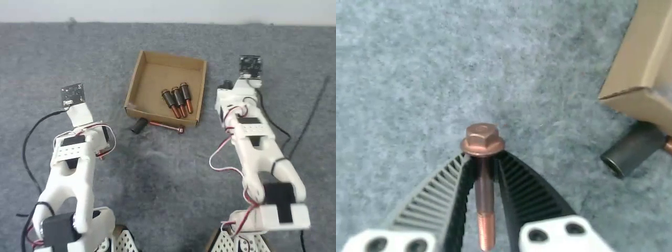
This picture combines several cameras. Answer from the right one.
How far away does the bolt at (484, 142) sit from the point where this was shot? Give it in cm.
Approximately 11.1 cm.
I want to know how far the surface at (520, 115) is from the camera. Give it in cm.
Maybe 16.8 cm.
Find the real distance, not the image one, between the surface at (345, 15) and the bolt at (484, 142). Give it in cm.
Straight line: 13.7 cm.
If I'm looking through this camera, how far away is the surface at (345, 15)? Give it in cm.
Its depth is about 16.1 cm.
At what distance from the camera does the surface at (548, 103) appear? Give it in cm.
16.9 cm or so.
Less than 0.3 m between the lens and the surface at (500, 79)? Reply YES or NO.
YES
